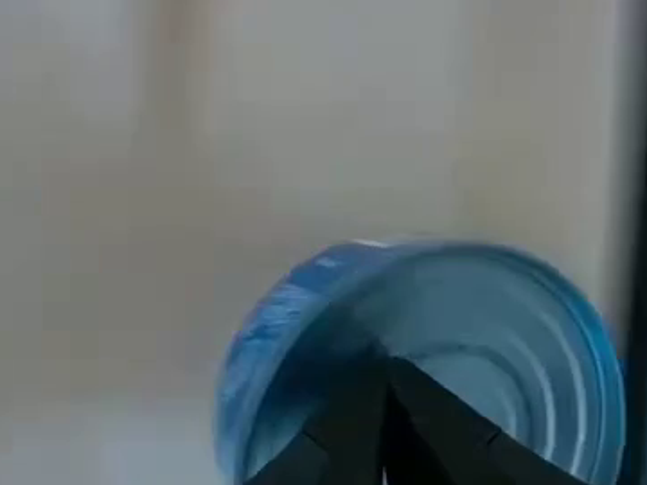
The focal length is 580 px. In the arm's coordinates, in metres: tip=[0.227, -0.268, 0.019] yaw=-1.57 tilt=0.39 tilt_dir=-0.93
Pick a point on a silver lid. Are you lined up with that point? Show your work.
Silver lid: pixel (473, 361)
Going straight down, the gripper lands at: (337, 353)
Gap right in the image ≈ 0.016 m
Gap up in the image ≈ 0.005 m
Image right, in the arm's axes = (cos(yaw), sin(yaw)) = (cos(-1.57), sin(-1.57)) = (0.001, -1.000)
Image up, in the arm's axes = (-sin(yaw), cos(yaw)) = (1.000, 0.001)
Move = gap right · image right + gap up · image up = 0.016 · (0.001, -1.000) + 0.005 · (1.000, 0.001) = (0.005, -0.016) m
New position = tip + move = (0.227, -0.268) + (0.005, -0.016) = (0.232, -0.284) m
Length of the move = √(0.005² + (-0.016)²) = 0.017 m
Lined up (within 0.02 m)? 0.017 < 0.02, so yes
